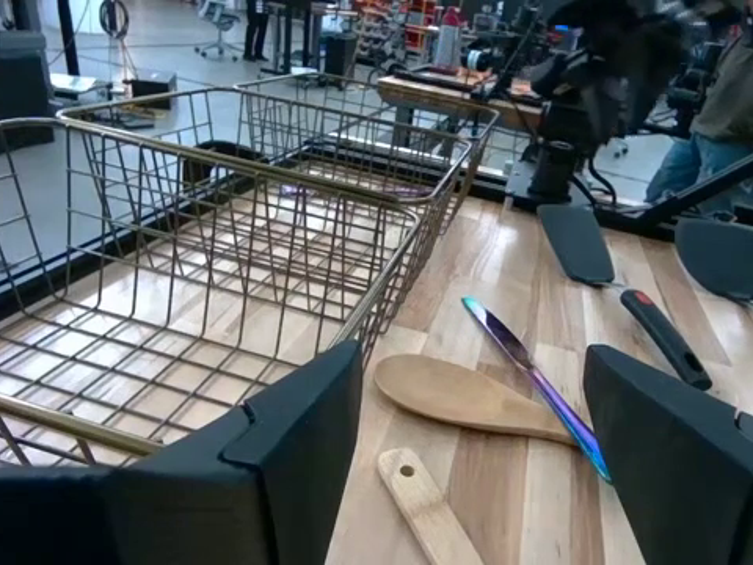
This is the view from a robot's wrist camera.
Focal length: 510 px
how far do I still have to push forward to be even with the spoon located at [461, 399]
In centimetres, please. Leave out the unit.
=> 20.8
vertical distance from gripper axis to the spoon located at [461, 399] (gripper frame) (centimetres)? Leave out the unit. Count up as positive.
=> -13.6
